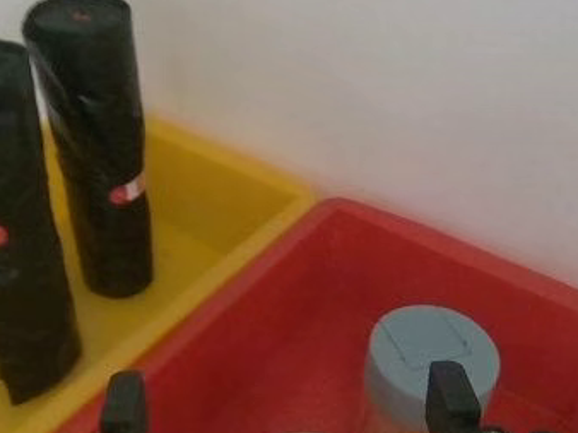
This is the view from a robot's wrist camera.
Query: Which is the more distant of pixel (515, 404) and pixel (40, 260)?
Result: Pixel (515, 404)
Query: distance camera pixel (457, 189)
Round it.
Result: 14 inches
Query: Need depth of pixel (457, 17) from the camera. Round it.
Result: 12 inches
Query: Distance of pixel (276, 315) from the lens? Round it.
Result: 13 inches
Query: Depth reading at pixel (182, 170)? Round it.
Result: 16 inches
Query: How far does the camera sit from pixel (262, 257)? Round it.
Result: 13 inches
